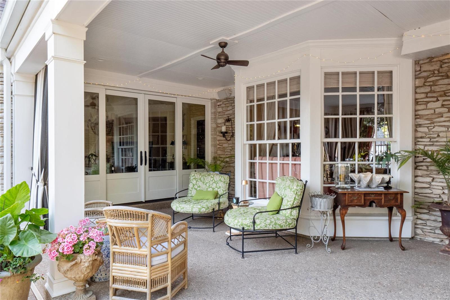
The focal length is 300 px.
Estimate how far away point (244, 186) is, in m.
4.776
